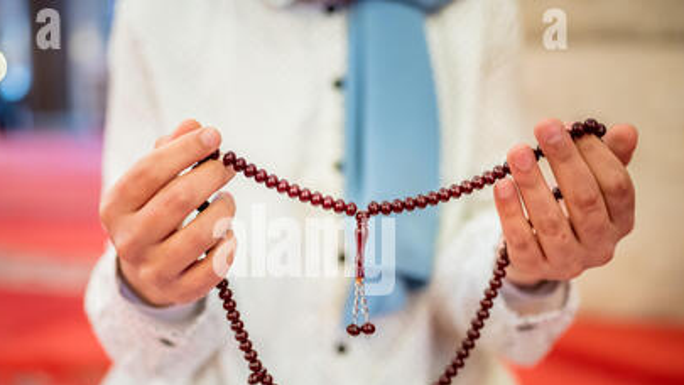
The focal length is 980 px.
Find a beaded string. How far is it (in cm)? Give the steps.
Location: (358, 284)
Edges: (250, 382), (591, 119)
Size in pixels = sqrt((591 - 250)**2 + (382 - 119)**2) = 431 px
Physical size ~ 27.0 cm
Distance = focal length * physical size / size in pixels = 980 * 27.0 / 431 = 61.4 cm
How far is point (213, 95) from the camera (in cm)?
74.5
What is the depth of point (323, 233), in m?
0.732
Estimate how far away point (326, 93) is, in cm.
75.4
